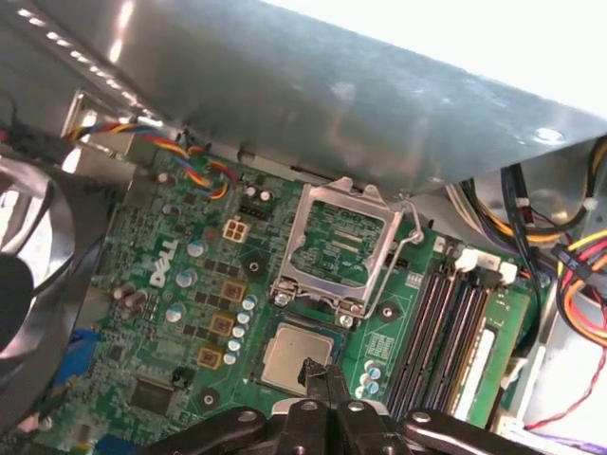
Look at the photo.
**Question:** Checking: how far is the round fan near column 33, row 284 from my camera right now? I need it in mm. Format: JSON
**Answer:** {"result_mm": 119}

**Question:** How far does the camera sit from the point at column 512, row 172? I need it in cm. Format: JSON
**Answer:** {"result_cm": 20.9}

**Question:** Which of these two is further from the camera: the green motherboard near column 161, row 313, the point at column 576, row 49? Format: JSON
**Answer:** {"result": "green motherboard near column 161, row 313"}

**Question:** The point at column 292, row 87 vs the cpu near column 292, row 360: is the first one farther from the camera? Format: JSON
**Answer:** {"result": false}

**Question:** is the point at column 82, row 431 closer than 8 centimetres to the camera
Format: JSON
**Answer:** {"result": false}

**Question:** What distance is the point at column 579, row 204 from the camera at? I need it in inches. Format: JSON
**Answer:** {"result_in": 7.6}

